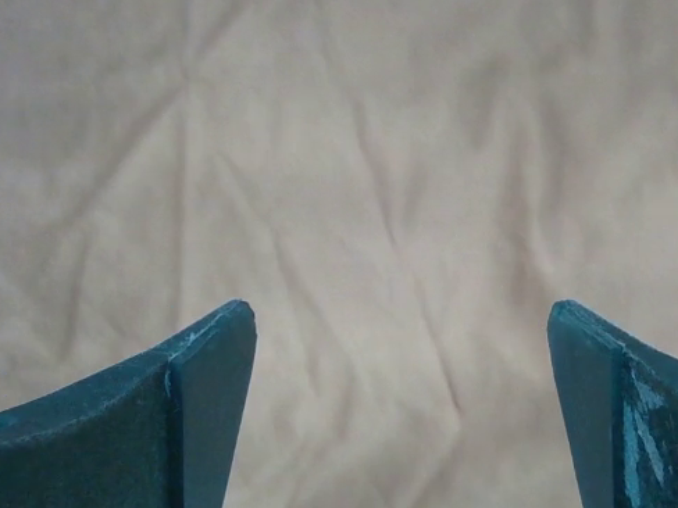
- Does the gap between the lens and the spot at pixel (75, 138) exceed 130 mm? (Y/N)
- Y
- Can you tell if the spot at pixel (291, 114) is more than 430 mm away from the camera? (Y/N)
- N
- how far away is the spot at pixel (81, 265) from the camera in this shot
(in millimetres) No need to be exact.
- 332 mm
- Now find how far the spot at pixel (291, 114) is from the spot at pixel (473, 165). (in millimetres) No need to be exact.
- 88 mm
